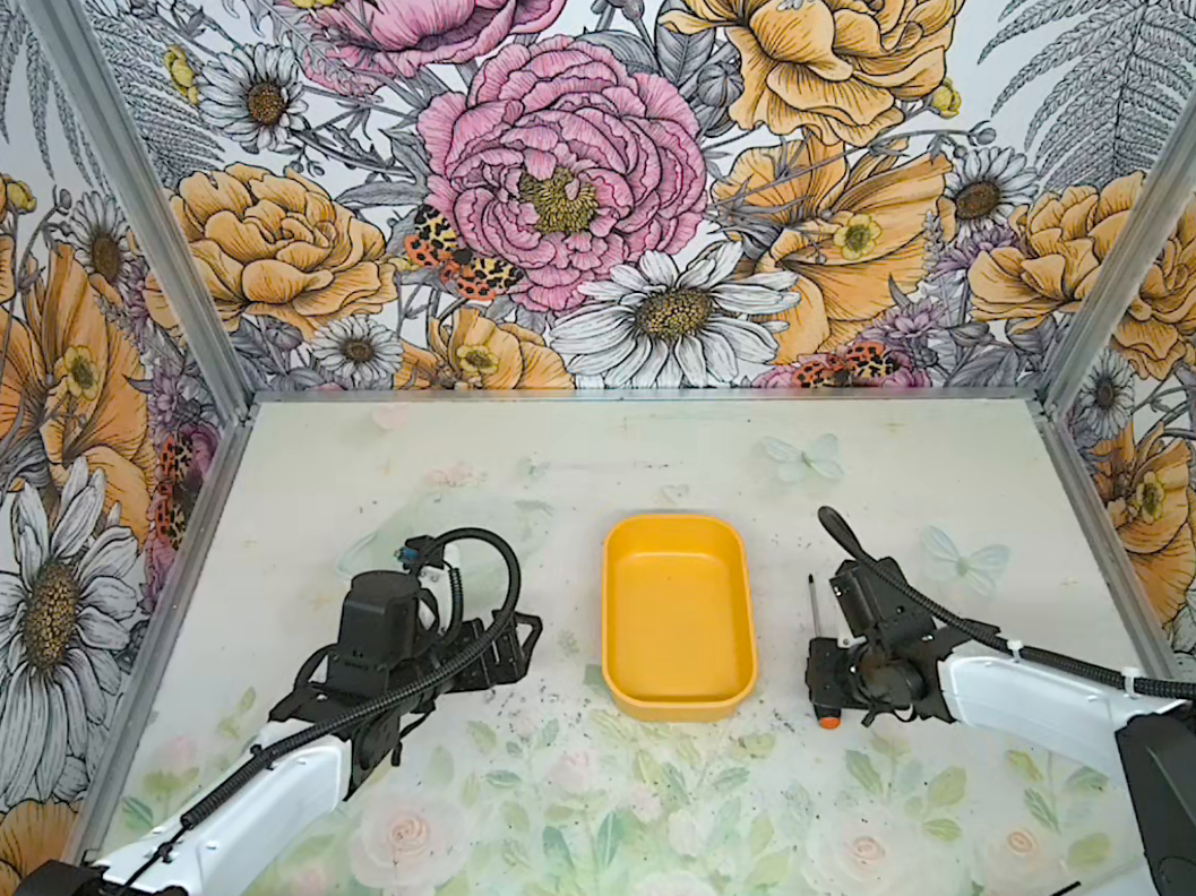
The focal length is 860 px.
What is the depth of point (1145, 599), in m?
1.082
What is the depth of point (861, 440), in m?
1.208
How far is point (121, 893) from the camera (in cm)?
44.8
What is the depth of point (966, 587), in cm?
103.4
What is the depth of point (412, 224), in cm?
106.7
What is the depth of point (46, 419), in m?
0.859
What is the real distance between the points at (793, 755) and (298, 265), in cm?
84.9
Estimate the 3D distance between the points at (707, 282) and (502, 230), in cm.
27.4
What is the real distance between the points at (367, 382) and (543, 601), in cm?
47.3
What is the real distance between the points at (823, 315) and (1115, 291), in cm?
37.1
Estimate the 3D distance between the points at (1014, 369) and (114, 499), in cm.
120.5
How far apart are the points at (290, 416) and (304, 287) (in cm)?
20.3
